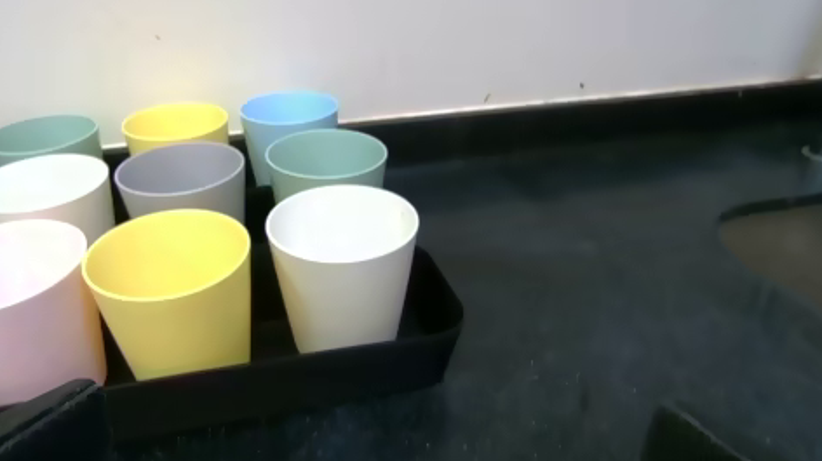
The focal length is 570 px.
Which vertical line of a 3x3 composition grid lies farther from the black tray at (286, 381): left or right?
right
Is the yellow cup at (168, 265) neither right of the centre nor in the exact middle of the photo?
yes
Should a centred tool travel away from or towards the left side of the frame to grab the yellow cup?
towards
